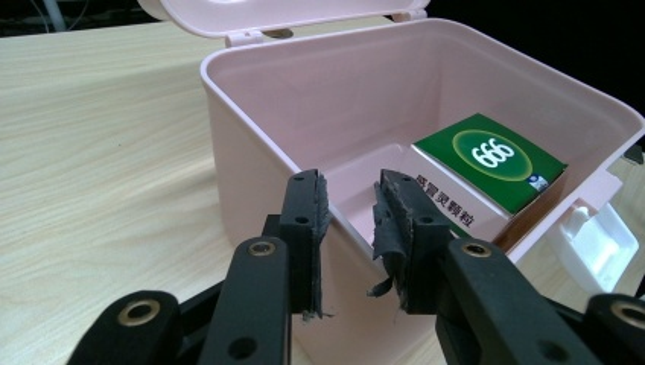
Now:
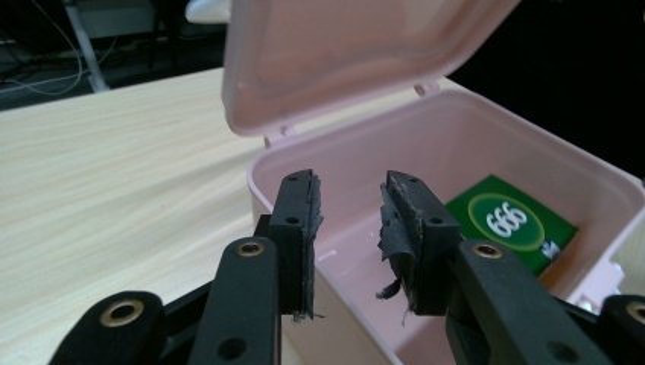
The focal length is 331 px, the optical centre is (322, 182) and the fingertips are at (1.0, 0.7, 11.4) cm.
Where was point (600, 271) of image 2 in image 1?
[596, 178]
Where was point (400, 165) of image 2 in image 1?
[380, 100]
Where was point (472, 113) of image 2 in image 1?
[460, 46]
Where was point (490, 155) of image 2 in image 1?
[478, 93]
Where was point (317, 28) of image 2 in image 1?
out of view
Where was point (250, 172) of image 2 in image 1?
[204, 66]
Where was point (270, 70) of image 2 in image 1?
out of view
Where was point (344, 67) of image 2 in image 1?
out of view
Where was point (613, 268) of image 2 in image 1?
[611, 177]
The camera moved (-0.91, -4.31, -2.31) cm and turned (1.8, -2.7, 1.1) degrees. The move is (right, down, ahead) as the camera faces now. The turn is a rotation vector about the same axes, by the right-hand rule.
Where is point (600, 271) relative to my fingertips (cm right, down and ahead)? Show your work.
In image 1: (596, 178)
Lens distortion: small
With the camera's turn undone = (596, 178) rotated by (-1.8, 2.7, -1.1) degrees = (623, 183)
Parallax in y = 183 - 271 = -88 px
Pixels from centre = 183 - 182 = 1 px
Depth = (focal length * move down - pixels from centre * move ahead) / parallax = (331 * (-4.31) - 1 * (-2.31)) / (-88) = (-1426.61 - (-2.31)) / (-88) = -1424.3 / (-88) = 16.2 cm
Right of the camera = (x - centre x) * depth / focal length = (600 - 322) * 16.2 / 331 = 13.6 cm
Down from the camera = (y - centre y) * depth / focal length = (271 - 182) * 16.2 / 331 = 4.4 cm
From the fingertips = (right, down, depth) - fingertips = (13.6, 4.4, 16.2) - (1.0, 0.7, 11.4) = (12.6, 3.7, 4.8) cm
Would the fingertips close on that exact spot? no
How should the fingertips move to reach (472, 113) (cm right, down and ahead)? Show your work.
In image 1: (460, 46)
Lens distortion: small
With the camera's turn undone = (460, 46) rotated by (-1.8, 2.7, -1.1) degrees = (474, 53)
Parallax in y = 53 - 113 = -60 px
Pixels from centre = 53 - 182 = -129 px
Depth = (focal length * move down - pixels from centre * move ahead) / parallax = (331 * (-4.31) - (-129) * (-2.31)) / (-60) = (-1426.61 - 297.99) / (-60) = -1724.6 / (-60) = 28.7 cm
Right of the camera = (x - centre x) * depth / focal length = (472 - 322) * 28.7 / 331 = 13.0 cm
Down from the camera = (y - centre y) * depth / focal length = (113 - 182) * 28.7 / 331 = -6.0 cm
From the fingertips = (right, down, depth) - fingertips = (13.0, -6.0, 28.7) - (1.0, 0.7, 11.4) = (12.0, -6.7, 17.3) cm
Would the fingertips close on that exact spot? no
